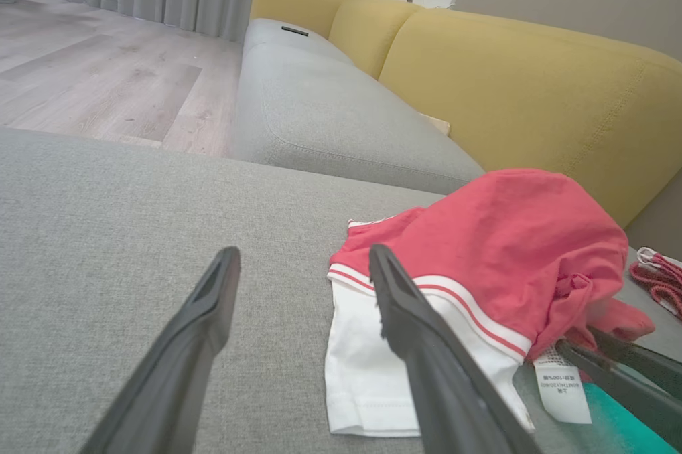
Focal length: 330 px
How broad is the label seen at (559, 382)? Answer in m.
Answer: 0.025m
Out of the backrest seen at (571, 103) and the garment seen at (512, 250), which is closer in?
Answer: the garment
